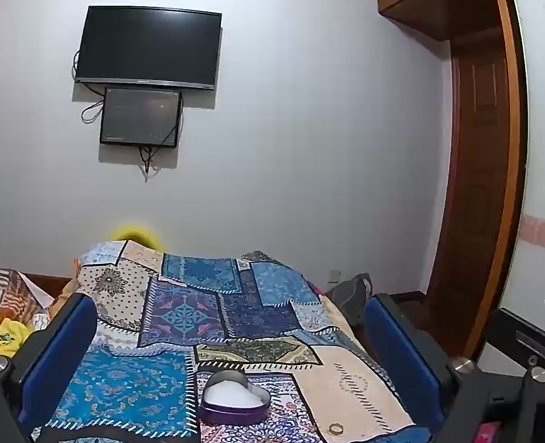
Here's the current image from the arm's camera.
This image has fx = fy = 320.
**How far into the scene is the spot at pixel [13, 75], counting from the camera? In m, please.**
The spot at pixel [13, 75] sits about 1.175 m away.

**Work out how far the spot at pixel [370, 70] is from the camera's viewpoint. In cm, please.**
183.5 cm.

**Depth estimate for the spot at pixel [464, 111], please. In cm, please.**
It's about 190.8 cm away.

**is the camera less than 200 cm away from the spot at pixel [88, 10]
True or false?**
True

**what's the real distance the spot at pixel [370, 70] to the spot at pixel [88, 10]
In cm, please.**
Straight line: 171.0 cm.

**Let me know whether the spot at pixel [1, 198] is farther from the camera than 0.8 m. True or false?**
True

